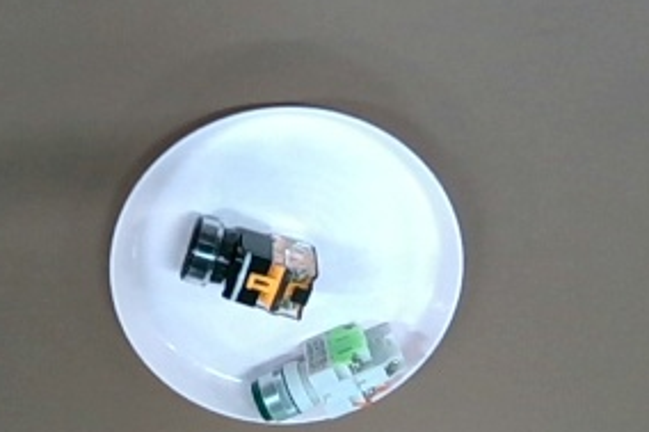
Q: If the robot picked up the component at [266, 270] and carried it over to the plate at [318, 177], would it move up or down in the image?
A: up
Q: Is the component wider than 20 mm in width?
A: yes
